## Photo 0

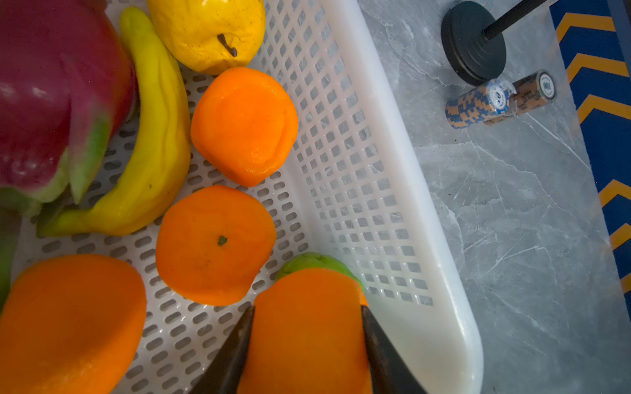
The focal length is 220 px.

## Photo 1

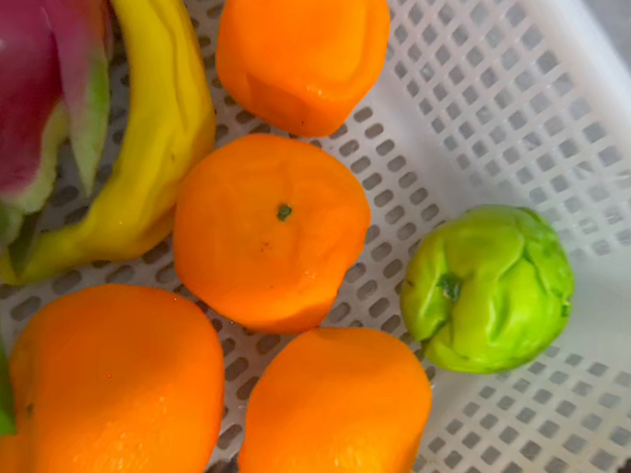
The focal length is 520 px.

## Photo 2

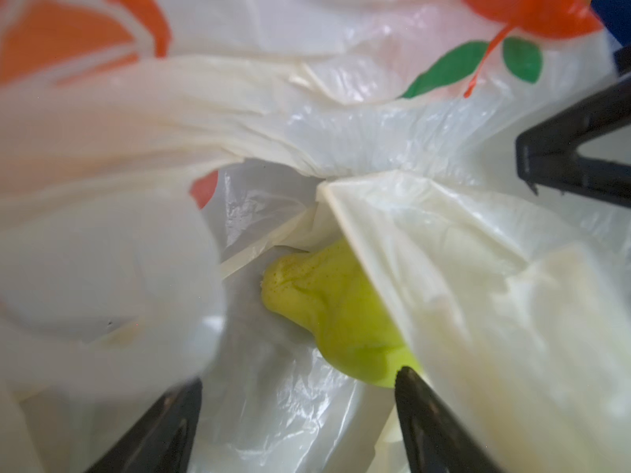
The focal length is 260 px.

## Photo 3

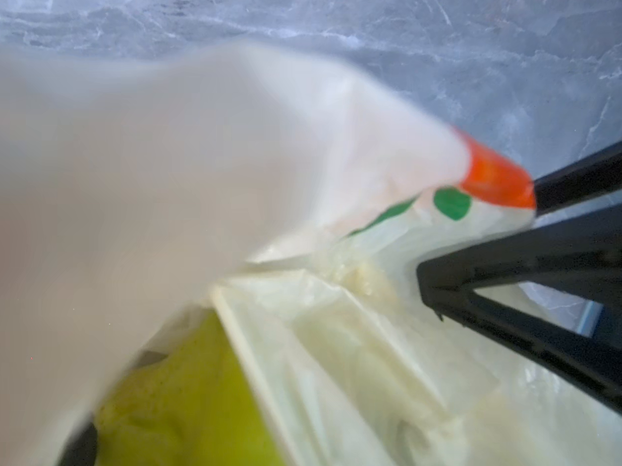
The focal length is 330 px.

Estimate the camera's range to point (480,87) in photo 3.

24.6 cm.

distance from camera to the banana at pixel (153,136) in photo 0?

14.2 cm.

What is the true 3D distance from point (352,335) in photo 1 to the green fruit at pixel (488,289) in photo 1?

5.2 cm.

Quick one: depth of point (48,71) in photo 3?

12.5 cm.

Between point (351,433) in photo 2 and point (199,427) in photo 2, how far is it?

8.3 cm.

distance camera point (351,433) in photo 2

15.4 cm.

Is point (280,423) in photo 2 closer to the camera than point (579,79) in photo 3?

Yes.

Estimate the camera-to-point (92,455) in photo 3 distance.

7.9 cm.

